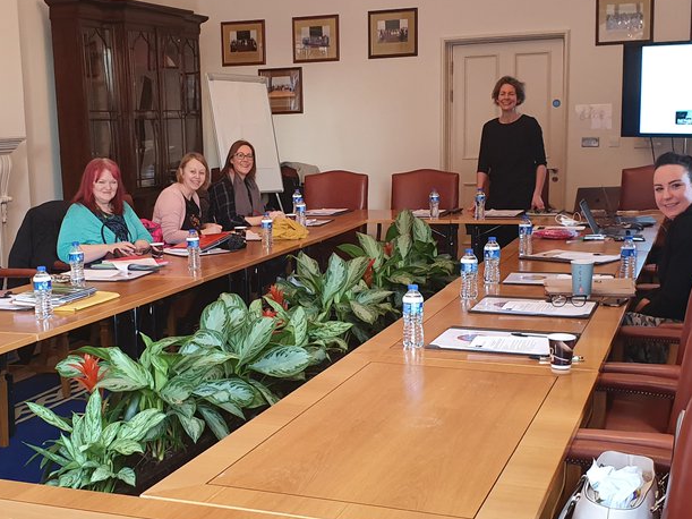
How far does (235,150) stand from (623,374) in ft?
13.9

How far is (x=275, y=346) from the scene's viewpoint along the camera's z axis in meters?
2.78

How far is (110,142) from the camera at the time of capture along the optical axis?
7573 mm

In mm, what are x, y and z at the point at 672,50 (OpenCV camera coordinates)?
(2537, -1635, 7880)

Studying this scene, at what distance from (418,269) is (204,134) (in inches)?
215

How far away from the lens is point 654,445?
2.14 metres

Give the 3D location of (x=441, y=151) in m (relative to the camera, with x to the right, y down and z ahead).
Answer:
(0.86, -0.99, 9.03)

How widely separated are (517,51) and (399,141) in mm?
1306

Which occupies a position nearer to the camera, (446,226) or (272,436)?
(272,436)

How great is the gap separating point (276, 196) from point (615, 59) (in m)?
3.13

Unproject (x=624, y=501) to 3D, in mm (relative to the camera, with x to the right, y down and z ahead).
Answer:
(500, 437, 1812)

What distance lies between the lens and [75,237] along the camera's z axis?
16.1 feet

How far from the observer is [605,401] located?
2978 millimetres

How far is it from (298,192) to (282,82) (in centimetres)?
206

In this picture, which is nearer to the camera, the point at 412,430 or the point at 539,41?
the point at 412,430

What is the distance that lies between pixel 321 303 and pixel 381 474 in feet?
6.07

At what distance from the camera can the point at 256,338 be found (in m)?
2.65

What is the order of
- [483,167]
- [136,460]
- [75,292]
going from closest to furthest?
[136,460]
[75,292]
[483,167]

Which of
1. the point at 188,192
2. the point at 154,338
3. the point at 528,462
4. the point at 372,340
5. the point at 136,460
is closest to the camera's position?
the point at 528,462

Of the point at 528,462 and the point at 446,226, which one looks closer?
the point at 528,462

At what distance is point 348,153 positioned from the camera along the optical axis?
9322 mm

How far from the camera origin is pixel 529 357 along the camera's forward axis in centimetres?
267

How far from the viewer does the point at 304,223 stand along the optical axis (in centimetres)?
610
